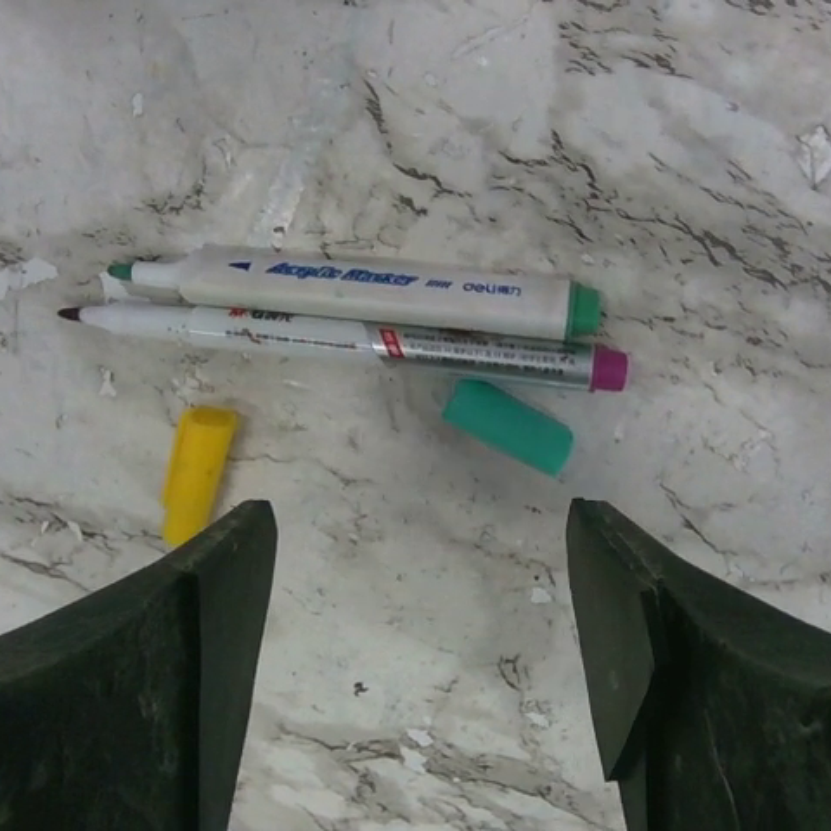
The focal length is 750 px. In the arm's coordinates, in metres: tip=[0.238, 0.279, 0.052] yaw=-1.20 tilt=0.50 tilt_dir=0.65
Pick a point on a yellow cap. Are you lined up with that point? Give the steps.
Yellow cap: pixel (210, 425)
Spot straight below the gripper: (451, 433)
Offset right in the image ≈ -0.058 m
Offset up in the image ≈ 0.002 m
Image right, in the arm's axes = (cos(yaw), sin(yaw)) = (cos(-1.20), sin(-1.20)) = (0.362, -0.932)
Image up, in the arm's axes = (-sin(yaw), cos(yaw)) = (0.932, 0.362)
Move = offset right × image right + offset up × image up = -0.058 × (0.362, -0.932) + 0.002 × (0.932, 0.362) = (-0.019, 0.055) m
New position = tip + move = (0.238, 0.279) + (-0.019, 0.055) = (0.219, 0.334) m
Length of the move = √((-0.019)² + 0.055²) = 0.058 m
Lined up (within 0.02 m)? 0.058 ≥ 0.02, so no
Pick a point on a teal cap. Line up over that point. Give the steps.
Teal cap: pixel (485, 411)
Spot straight below the gripper: (451, 433)
Offset right in the image ≈ 0.009 m
Offset up in the image ≈ 0.009 m
Image right, in the arm's axes = (cos(yaw), sin(yaw)) = (cos(-1.20), sin(-1.20)) = (0.362, -0.932)
Image up, in the arm's axes = (-sin(yaw), cos(yaw)) = (0.932, 0.362)
Move = offset right × image right + offset up × image up = 0.009 × (0.362, -0.932) + 0.009 × (0.932, 0.362) = (0.012, -0.005) m
New position = tip + move = (0.238, 0.279) + (0.012, -0.005) = (0.250, 0.274) m
Length of the move = √(0.012² + (-0.005)²) = 0.013 m
Lined up already (within 0.02 m)? 0.013 < 0.02, so yes
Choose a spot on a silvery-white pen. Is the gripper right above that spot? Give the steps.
Silvery-white pen: pixel (239, 329)
Spot straight below the gripper: (451, 433)
Offset right in the image ≈ -0.047 m
Offset up in the image ≈ 0.027 m
Image right, in the arm's axes = (cos(yaw), sin(yaw)) = (cos(-1.20), sin(-1.20)) = (0.362, -0.932)
Image up, in the arm's axes = (-sin(yaw), cos(yaw)) = (0.932, 0.362)
Move = offset right × image right + offset up × image up = -0.047 × (0.362, -0.932) + 0.027 × (0.932, 0.362) = (0.008, 0.054) m
New position = tip + move = (0.238, 0.279) + (0.008, 0.054) = (0.246, 0.333) m
Length of the move = √(0.008² + 0.054²) = 0.055 m
Lined up (within 0.02 m)? 0.055 ≥ 0.02, so no
